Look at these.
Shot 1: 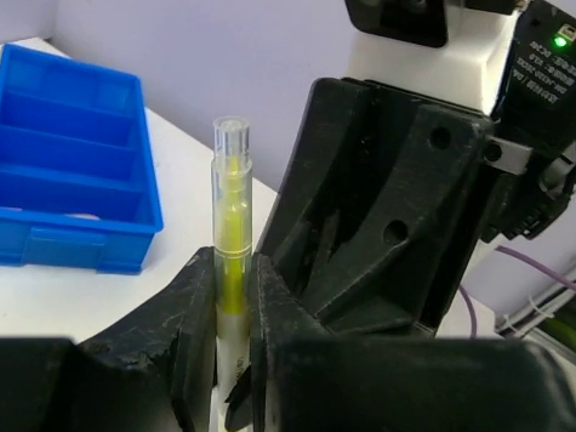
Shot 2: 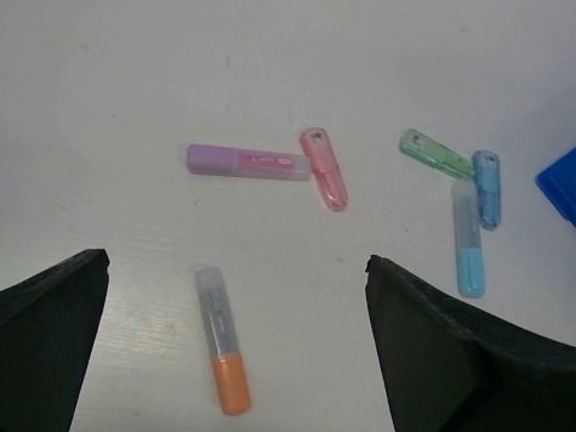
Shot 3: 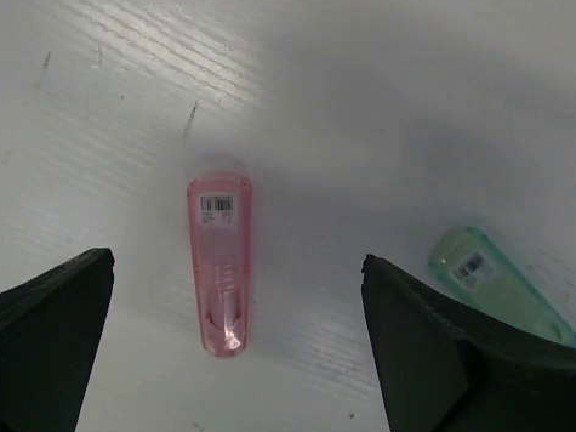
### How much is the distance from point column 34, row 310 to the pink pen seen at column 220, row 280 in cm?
11.2

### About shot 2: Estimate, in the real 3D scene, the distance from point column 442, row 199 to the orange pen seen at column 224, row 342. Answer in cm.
26.5

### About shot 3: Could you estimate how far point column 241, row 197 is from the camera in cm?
19.3

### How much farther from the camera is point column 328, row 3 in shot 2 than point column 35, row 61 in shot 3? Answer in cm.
35.9

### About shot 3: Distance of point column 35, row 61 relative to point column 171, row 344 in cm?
13.9

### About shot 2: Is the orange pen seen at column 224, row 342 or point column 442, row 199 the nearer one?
orange pen seen at column 224, row 342

